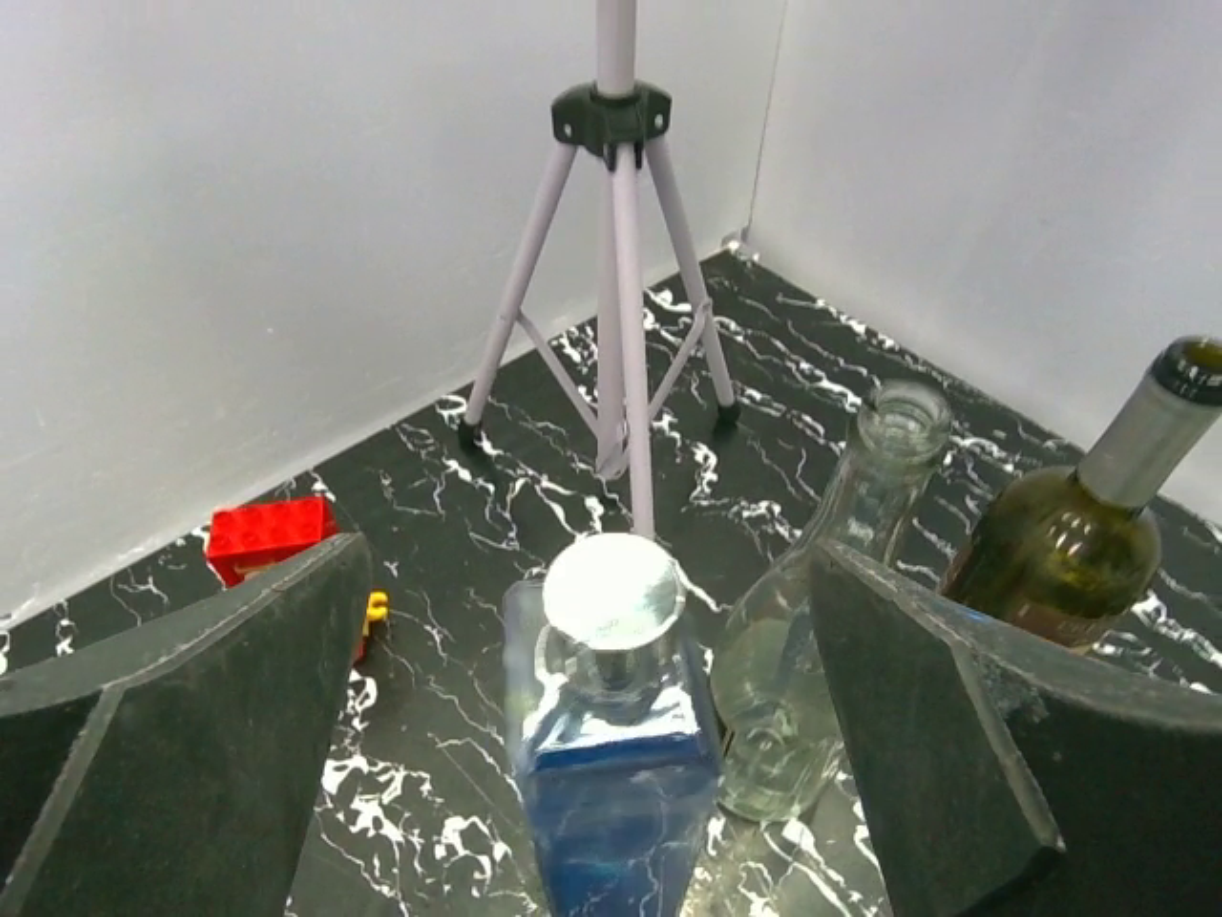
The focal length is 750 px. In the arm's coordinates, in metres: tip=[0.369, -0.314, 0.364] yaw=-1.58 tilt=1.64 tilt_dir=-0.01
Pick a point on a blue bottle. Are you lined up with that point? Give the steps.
Blue bottle: at (613, 746)
Spot straight below the gripper: (586, 663)
Error right in the image ≈ 0.007 m
Error up in the image ≈ -0.009 m
Image right, in the arm's axes = (cos(yaw), sin(yaw)) = (cos(-1.58), sin(-1.58)) = (-0.009, -1.000)
Image up, in the arm's axes = (-sin(yaw), cos(yaw)) = (1.000, -0.009)
Move = error right × image right + error up × image up = 0.007 × (-0.009, -1.000) + (-0.009) × (1.000, -0.009) = (-0.009, -0.007) m
New position = tip + move = (0.369, -0.314) + (-0.009, -0.007) = (0.360, -0.321) m
Length of the move = √((-0.009)² + (-0.007)²) = 0.011 m
Lined up (within 0.02 m)? 0.011 < 0.02, so yes
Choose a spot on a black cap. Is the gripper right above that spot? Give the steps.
Black cap: at (1186, 367)
Spot straight below the gripper: (586, 663)
Error right in the image ≈ 0.213 m
Error up in the image ≈ 0.118 m
Image right, in the arm's axes = (cos(yaw), sin(yaw)) = (cos(-1.58), sin(-1.58)) = (-0.009, -1.000)
Image up, in the arm's axes = (-sin(yaw), cos(yaw)) = (1.000, -0.009)
Move = error right × image right + error up × image up = 0.213 × (-0.009, -1.000) + 0.118 × (1.000, -0.009) = (0.116, -0.214) m
New position = tip + move = (0.369, -0.314) + (0.116, -0.214) = (0.485, -0.528) m
Length of the move = √(0.116² + (-0.214)²) = 0.243 m
Lined up (within 0.02 m)? 0.243 ≥ 0.02, so no
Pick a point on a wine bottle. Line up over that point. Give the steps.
Wine bottle: at (1062, 553)
Spot straight below the gripper: (586, 663)
Error right in the image ≈ 0.206 m
Error up in the image ≈ 0.106 m
Image right, in the arm's axes = (cos(yaw), sin(yaw)) = (cos(-1.58), sin(-1.58)) = (-0.009, -1.000)
Image up, in the arm's axes = (-sin(yaw), cos(yaw)) = (1.000, -0.009)
Move = error right × image right + error up × image up = 0.206 × (-0.009, -1.000) + 0.106 × (1.000, -0.009) = (0.104, -0.207) m
New position = tip + move = (0.369, -0.314) + (0.104, -0.207) = (0.473, -0.521) m
Length of the move = √(0.104² + (-0.207)²) = 0.232 m
Lined up already (within 0.02 m)? 0.232 ≥ 0.02, so no
